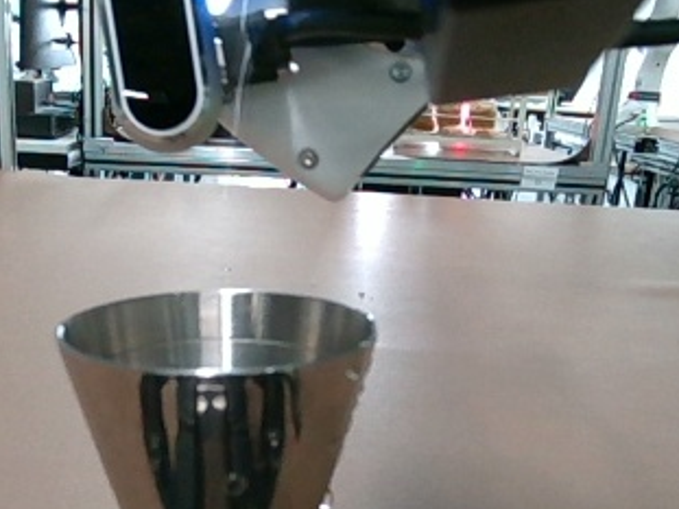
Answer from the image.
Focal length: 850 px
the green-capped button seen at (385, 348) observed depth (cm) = not visible
